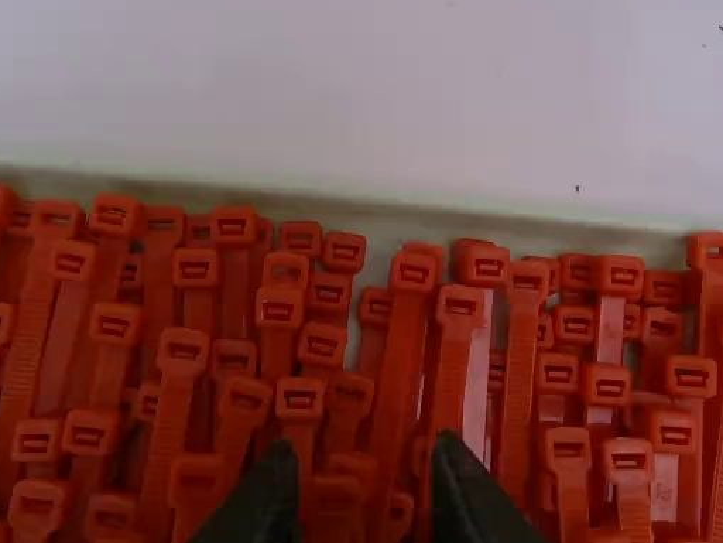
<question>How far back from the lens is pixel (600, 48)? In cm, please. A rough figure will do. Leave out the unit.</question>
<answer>14</answer>
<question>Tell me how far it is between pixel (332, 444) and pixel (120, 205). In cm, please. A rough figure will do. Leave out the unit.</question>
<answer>6</answer>
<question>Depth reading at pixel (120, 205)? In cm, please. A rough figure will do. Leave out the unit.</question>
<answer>11</answer>
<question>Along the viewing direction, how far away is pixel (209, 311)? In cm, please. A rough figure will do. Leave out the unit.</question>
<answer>11</answer>
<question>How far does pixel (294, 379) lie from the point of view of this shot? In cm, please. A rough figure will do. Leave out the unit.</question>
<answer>11</answer>
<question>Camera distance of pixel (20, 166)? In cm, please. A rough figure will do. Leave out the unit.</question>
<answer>11</answer>
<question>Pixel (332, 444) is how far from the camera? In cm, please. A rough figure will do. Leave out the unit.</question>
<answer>11</answer>
